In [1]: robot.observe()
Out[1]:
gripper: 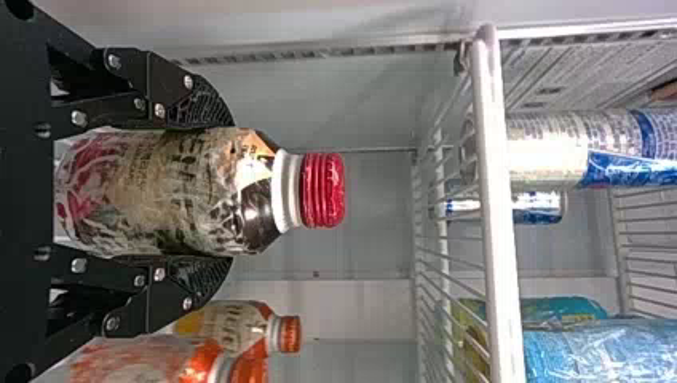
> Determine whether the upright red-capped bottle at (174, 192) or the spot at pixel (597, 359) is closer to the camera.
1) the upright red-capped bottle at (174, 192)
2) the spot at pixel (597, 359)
1
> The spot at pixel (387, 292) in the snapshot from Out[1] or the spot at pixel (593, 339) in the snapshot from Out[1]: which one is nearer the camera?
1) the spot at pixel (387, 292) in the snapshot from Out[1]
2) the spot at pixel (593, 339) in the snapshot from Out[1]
2
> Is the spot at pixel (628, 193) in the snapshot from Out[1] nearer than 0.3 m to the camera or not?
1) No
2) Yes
1
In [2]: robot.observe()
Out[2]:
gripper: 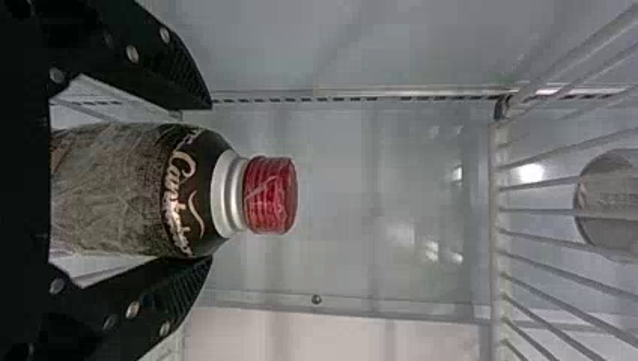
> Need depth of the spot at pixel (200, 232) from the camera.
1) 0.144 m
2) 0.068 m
1
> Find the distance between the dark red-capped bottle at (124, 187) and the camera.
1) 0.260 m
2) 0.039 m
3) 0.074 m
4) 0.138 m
4
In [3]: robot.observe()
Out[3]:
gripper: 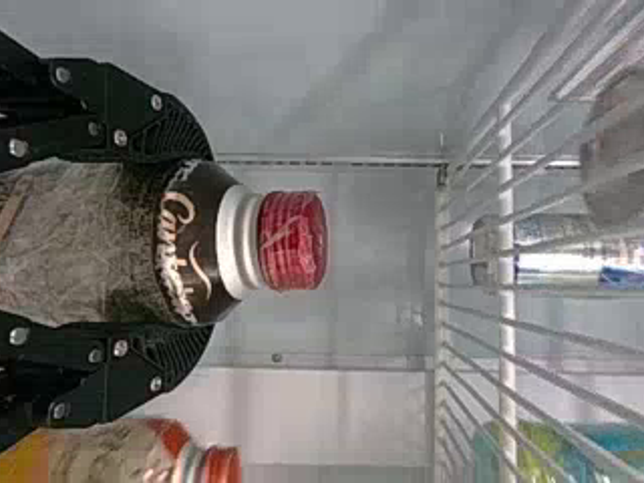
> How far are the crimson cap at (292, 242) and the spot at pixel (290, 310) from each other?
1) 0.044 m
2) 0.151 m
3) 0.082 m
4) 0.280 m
4
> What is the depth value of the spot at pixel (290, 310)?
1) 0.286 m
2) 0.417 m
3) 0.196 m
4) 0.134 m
2
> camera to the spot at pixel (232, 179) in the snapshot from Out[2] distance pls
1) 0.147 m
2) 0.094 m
1
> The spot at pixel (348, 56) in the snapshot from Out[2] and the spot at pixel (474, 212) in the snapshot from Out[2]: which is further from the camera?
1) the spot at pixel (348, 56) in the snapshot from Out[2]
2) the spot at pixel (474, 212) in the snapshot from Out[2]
2
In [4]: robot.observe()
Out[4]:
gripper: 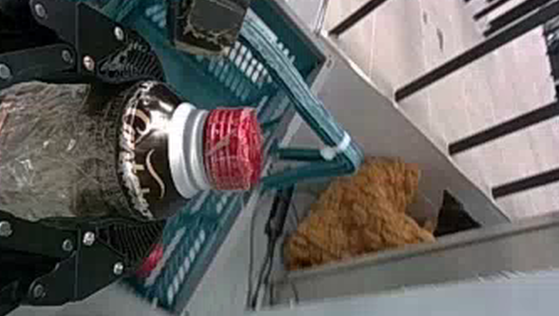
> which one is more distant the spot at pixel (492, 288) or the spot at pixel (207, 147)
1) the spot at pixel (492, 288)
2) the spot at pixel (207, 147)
1
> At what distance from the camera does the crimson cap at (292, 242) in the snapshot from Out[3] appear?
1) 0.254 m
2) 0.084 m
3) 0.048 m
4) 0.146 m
4
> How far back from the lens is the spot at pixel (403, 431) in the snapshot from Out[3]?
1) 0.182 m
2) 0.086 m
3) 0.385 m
3
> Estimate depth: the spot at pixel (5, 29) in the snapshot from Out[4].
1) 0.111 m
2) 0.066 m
1
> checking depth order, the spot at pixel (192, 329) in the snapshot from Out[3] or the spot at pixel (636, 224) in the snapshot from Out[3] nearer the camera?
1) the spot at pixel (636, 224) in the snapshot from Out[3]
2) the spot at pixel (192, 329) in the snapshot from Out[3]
1
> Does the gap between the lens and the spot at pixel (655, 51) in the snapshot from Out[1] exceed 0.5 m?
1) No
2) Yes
1
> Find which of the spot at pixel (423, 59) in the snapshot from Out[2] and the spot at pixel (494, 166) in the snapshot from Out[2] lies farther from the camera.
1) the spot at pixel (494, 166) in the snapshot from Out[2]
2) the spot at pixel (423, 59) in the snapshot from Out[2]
1
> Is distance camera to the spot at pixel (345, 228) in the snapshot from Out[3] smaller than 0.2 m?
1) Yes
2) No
2
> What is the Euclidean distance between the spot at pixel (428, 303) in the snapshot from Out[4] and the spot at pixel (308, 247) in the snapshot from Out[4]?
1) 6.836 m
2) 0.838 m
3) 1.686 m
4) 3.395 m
2
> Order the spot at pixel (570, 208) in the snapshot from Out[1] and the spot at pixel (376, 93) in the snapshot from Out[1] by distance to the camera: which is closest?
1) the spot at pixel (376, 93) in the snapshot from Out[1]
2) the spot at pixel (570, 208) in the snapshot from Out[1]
1
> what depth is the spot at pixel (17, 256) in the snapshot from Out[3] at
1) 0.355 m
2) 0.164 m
2
